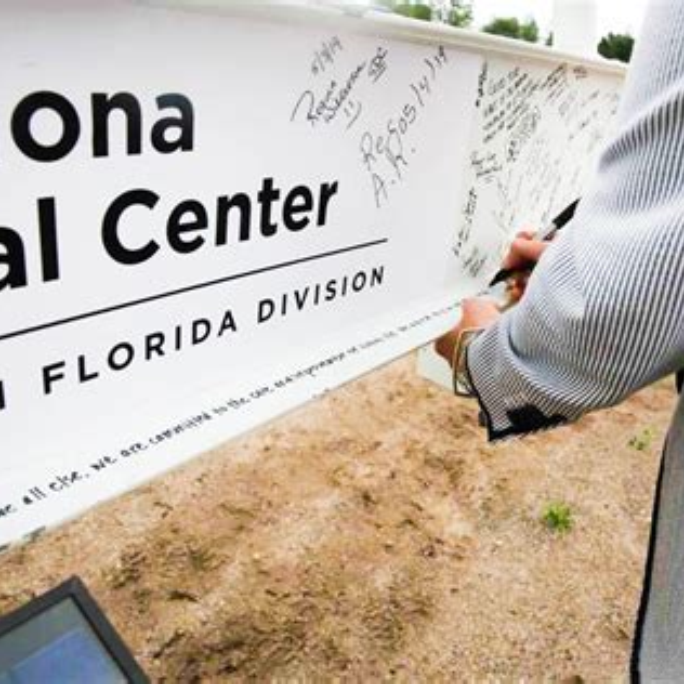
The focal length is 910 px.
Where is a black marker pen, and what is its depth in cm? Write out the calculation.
Location: (542, 237)
Edges: (490, 286), (579, 200)
Size in the image = √((579 - 490)² + (286 - 200)²) = 124 px
Actual size ≈ 12.0 cm
Depth = focal length · actual size / size in the image = 910 · 12.0 / 124 = 88.1 cm
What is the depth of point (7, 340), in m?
0.571
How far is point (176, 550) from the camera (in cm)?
113.6
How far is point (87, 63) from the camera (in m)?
0.547
